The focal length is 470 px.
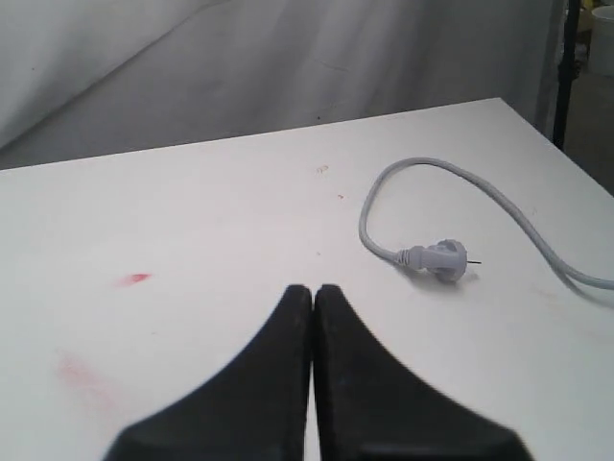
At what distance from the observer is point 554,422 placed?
296 mm

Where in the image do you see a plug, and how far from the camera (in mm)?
[441, 257], 380 mm

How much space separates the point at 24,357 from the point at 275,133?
0.421 m

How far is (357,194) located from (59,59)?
660mm

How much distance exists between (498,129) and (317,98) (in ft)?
1.446

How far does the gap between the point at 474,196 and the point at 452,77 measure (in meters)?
0.558

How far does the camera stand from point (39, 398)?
0.357 metres

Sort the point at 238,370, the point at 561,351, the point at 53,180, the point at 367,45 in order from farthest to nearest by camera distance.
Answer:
the point at 367,45
the point at 53,180
the point at 561,351
the point at 238,370

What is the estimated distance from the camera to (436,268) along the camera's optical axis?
388 millimetres

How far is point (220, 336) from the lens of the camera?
0.385m

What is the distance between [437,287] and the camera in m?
0.401

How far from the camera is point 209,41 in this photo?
0.893 m

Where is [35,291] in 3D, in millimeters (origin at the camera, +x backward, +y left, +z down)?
(-460, 261, 77)

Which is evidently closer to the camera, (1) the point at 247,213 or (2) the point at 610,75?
(1) the point at 247,213

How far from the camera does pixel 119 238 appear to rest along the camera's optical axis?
1.687ft

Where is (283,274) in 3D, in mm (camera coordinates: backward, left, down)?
(-437, 21, 58)

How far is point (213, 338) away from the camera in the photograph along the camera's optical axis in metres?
0.384

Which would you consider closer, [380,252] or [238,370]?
[238,370]
